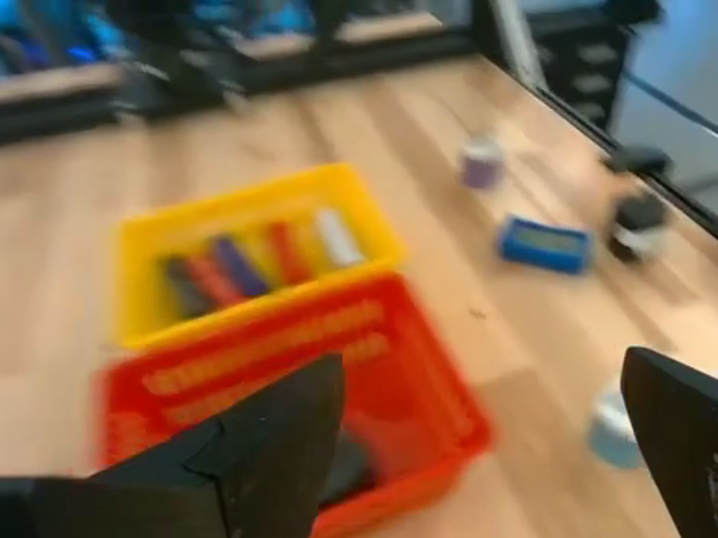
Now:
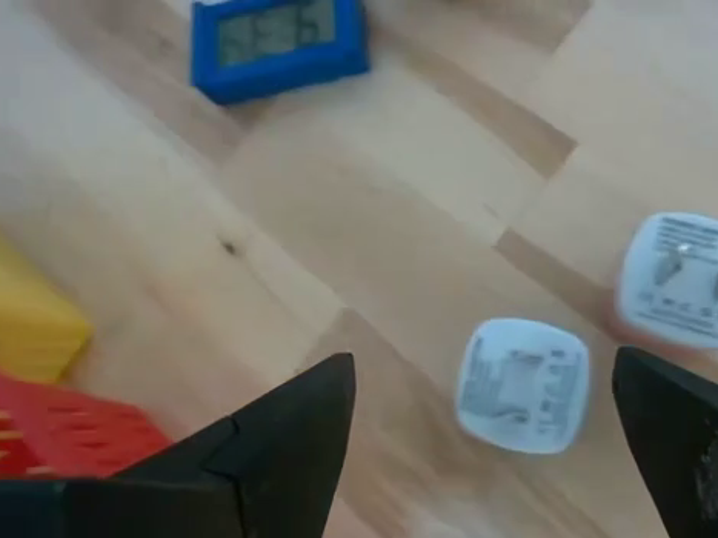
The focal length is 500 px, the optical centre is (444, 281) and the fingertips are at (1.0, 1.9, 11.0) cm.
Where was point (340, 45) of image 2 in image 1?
[576, 258]
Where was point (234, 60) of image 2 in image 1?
[522, 241]
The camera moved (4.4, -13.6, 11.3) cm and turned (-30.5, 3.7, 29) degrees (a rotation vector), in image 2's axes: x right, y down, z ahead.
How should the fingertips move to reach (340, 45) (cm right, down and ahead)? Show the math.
Match in image 1: (576, 258)
Lens distortion: small
Corrected for the turn = (576, 258) rotated by (30.5, -3.7, -29) degrees = (458, -103)
Shift in y = -103 - 45 = -148 px
Pixels from centre = -103 - 281 = -384 px
Depth = (focal length * move down - pixels from centre * move ahead) / shift = (500 * (-13.6) - (-384) * 11.3) / (-148) = (-6800 - (-4339.2)) / (-148) = -2460.8 / (-148) = 16.6 cm
Right of the camera = (x - centre x) * depth / focal length = (340 - 444) * 16.6 / 500 = -3.5 cm
Down from the camera = (y - centre y) * depth / focal length = (45 - 281) * 16.6 / 500 = -7.8 cm
Offset = (right, down, depth) - fingertips = (-3.5, -7.8, 16.6) - (1.0, 1.9, 11.0) = (-4.5, -9.7, 5.6) cm
If I closed now, would that point be between the fingertips? no
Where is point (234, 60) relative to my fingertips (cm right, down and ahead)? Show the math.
Match in image 1: (522, 241)
Lens distortion: small
Corrected for the turn = (522, 241) rotated by (30.5, -3.7, -29) degrees = (391, -91)
Shift in x = 391 - 234 = 157 px
Pixels from centre = 391 - 444 = -53 px
Depth = (focal length * move right - pixels from centre * move ahead) / shift = (500 * 4.4 - (-53) * 11.3) / 157 = (2200 - (-598.9)) / 157 = 2798.9 / 157 = 17.8 cm
Right of the camera: about -7.6 cm
Down from the camera: about -8.0 cm
Offset = (right, down, depth) - fingertips = (-7.6, -8.0, 17.8) - (1.0, 1.9, 11.0) = (-8.6, -9.9, 6.8) cm
If I closed now, would that point be between the fingertips? no
